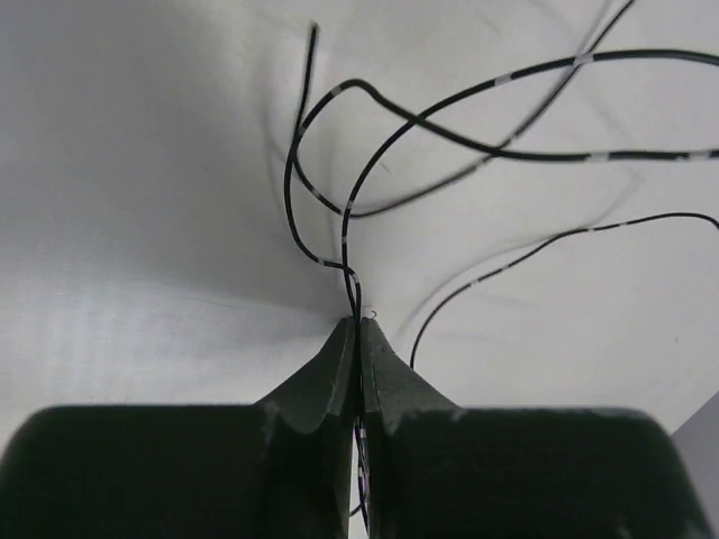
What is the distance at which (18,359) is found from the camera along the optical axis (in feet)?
0.356

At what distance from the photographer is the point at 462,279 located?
0.533 feet

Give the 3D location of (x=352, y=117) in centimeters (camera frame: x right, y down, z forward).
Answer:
(0.1, -4.0, 10.9)

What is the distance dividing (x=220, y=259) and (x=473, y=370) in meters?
0.135

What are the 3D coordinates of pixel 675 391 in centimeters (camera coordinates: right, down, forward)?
(28.6, 9.7, 37.3)

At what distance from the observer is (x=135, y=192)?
98 millimetres

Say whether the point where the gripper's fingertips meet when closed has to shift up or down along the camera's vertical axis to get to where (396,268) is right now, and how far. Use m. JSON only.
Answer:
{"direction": "up", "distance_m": 0.020}

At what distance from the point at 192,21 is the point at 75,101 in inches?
1.06

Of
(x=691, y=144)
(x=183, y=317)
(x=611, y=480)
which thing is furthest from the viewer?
(x=691, y=144)

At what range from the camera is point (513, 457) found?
0.102 ft

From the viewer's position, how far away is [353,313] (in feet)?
0.486

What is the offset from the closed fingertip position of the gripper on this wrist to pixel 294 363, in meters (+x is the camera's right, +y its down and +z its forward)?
(-0.017, 0.011, 0.001)

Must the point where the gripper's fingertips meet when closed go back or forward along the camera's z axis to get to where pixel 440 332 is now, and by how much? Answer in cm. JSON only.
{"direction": "forward", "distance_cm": 2.7}

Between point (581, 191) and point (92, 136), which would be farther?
point (581, 191)

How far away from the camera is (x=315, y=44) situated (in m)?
0.096

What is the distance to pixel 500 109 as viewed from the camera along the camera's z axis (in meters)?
0.126

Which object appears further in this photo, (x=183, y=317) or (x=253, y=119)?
(x=183, y=317)

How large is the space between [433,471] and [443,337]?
15.1 cm

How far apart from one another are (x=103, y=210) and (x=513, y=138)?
0.377 ft

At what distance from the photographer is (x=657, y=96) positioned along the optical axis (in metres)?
0.151

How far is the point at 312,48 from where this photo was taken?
3.78 inches

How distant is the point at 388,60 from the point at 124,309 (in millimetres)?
90

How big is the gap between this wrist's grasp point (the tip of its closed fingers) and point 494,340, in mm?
83

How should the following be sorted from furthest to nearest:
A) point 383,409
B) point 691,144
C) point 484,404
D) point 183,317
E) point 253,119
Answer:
point 484,404 > point 691,144 > point 183,317 > point 253,119 > point 383,409

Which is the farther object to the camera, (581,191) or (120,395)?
(581,191)

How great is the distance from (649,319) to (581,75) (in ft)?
0.626

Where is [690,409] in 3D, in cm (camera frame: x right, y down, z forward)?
(34.9, 13.2, 43.5)
